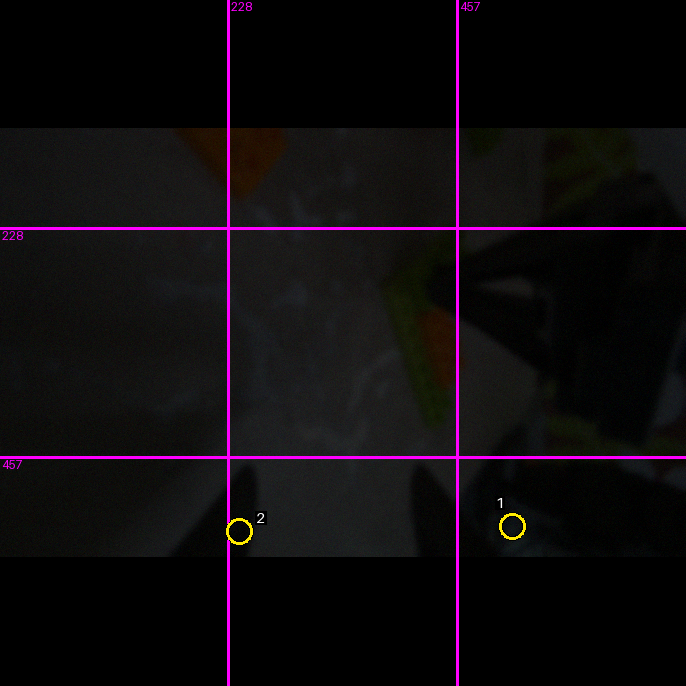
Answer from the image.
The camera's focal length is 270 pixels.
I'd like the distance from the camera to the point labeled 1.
About 43.7cm.

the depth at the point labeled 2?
About 8.2cm.

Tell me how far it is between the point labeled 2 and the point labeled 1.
About 50.9cm.

